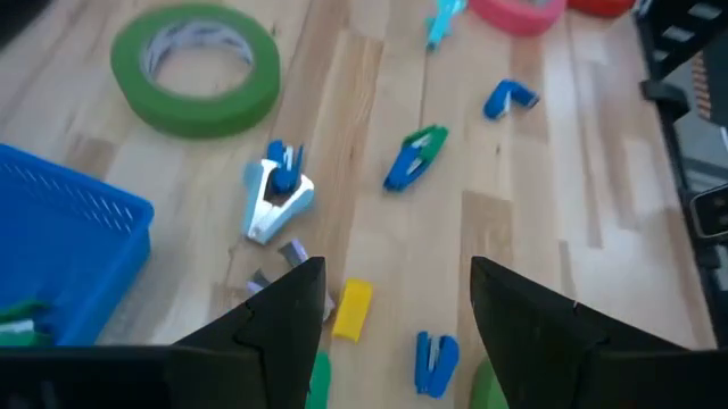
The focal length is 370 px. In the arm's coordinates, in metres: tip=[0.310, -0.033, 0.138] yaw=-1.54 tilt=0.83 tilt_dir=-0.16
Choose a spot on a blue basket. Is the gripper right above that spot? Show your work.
Blue basket: at (74, 222)
Spot straight below the gripper: (340, 334)
Error right in the image ≈ -0.171 m
Error up in the image ≈ 0.064 m
Image right, in the arm's axes = (cos(yaw), sin(yaw)) = (cos(-1.54), sin(-1.54)) = (0.031, -1.000)
Image up, in the arm's axes = (-sin(yaw), cos(yaw)) = (1.000, 0.031)
Move = error right × image right + error up × image up = -0.171 × (0.031, -1.000) + 0.064 × (1.000, 0.031) = (0.059, 0.173) m
Target = tip + move = (0.310, -0.033) + (0.059, 0.173) = (0.369, 0.140) m
Distance to move = √(0.059² + 0.173²) = 0.183 m
Lined up (within 0.02 m)? 0.183 ≥ 0.02, so no
